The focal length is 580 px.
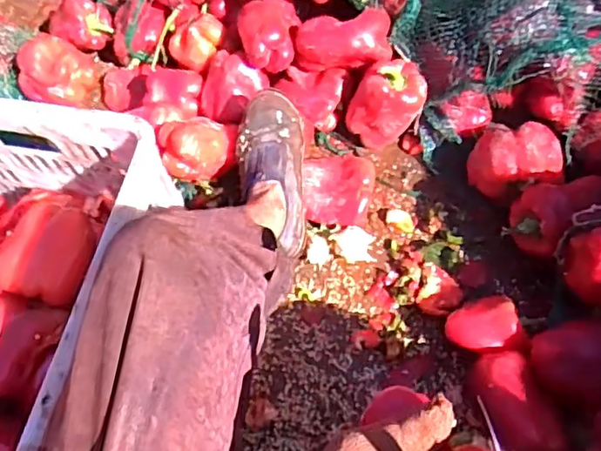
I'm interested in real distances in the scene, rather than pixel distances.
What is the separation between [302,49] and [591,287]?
47.7cm

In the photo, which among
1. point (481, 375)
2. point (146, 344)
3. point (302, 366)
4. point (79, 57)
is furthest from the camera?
point (79, 57)

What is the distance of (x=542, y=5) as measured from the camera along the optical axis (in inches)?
27.52

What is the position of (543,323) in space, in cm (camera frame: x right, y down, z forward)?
(28.9, 11.6, 68.6)

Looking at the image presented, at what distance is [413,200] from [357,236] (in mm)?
118

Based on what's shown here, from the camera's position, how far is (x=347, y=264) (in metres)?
0.79

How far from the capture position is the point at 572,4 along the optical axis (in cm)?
69.2

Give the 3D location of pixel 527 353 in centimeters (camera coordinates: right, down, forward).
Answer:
(25.0, 14.1, 63.6)

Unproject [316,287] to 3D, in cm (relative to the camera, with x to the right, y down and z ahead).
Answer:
(2.2, 8.3, 77.4)

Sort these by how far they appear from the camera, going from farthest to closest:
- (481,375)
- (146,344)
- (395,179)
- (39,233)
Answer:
(395,179) → (481,375) → (39,233) → (146,344)

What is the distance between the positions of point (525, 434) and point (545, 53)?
43.7cm

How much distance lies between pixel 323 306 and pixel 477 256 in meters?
0.22

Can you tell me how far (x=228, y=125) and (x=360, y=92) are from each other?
201 mm

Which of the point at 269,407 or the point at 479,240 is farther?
the point at 479,240

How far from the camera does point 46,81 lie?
90.4 centimetres

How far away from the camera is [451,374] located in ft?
2.31

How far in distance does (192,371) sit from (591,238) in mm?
505

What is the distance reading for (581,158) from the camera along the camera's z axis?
786 mm

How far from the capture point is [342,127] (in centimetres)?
87.6

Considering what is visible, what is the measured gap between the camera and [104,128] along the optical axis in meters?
0.56

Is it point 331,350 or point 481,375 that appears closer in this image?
point 481,375

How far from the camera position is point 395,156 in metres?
0.87

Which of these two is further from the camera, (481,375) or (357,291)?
(357,291)
